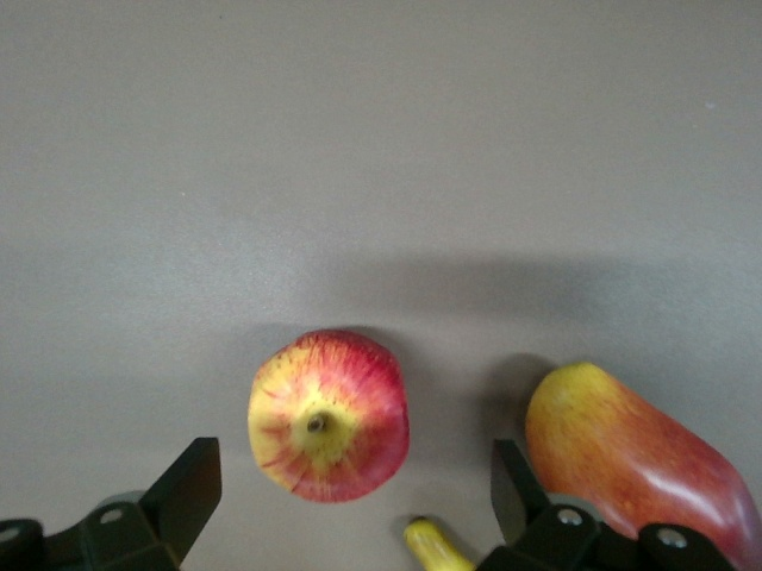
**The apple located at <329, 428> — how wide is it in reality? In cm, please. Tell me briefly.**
To fit around the apple located at <329, 428>, the fingers should spread 6.3 cm.

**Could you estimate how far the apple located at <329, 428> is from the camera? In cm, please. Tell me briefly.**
The range from the camera to the apple located at <329, 428> is 18.1 cm.

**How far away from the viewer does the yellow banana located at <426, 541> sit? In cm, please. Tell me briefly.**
In camera coordinates, the yellow banana located at <426, 541> has a depth of 22.9 cm.

